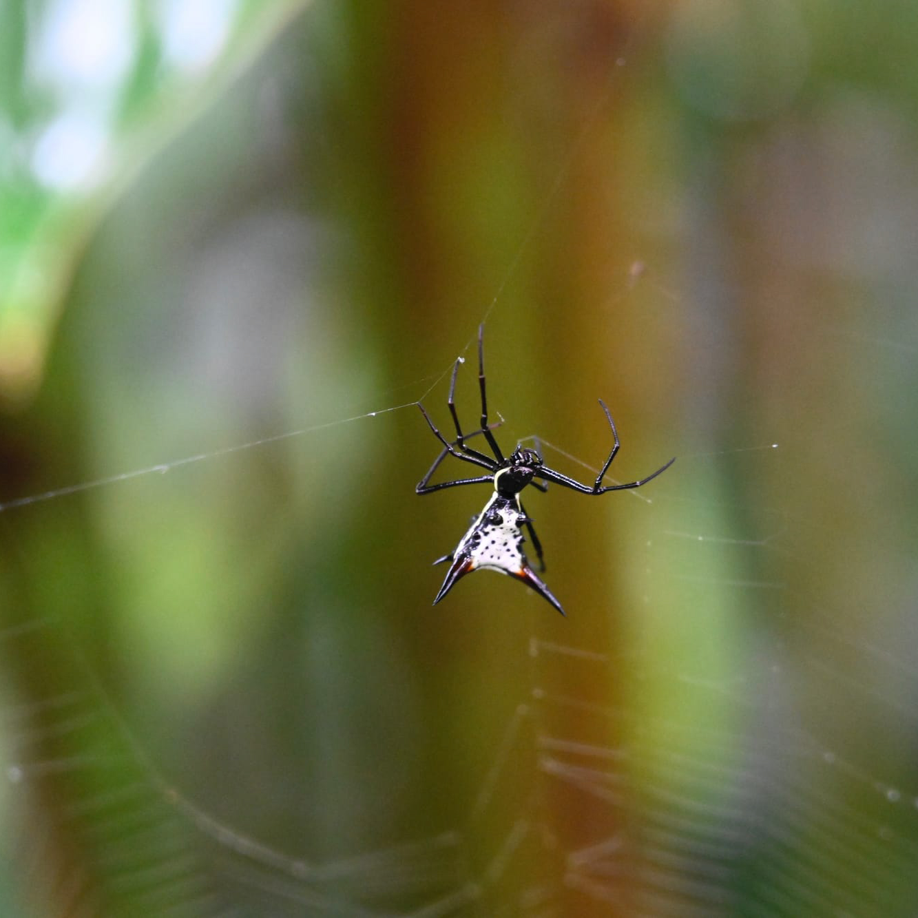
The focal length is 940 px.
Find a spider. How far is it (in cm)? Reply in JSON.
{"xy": [506, 496], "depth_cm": 6.9}
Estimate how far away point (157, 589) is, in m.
0.07
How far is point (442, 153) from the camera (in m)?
0.06
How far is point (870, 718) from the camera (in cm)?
7.7
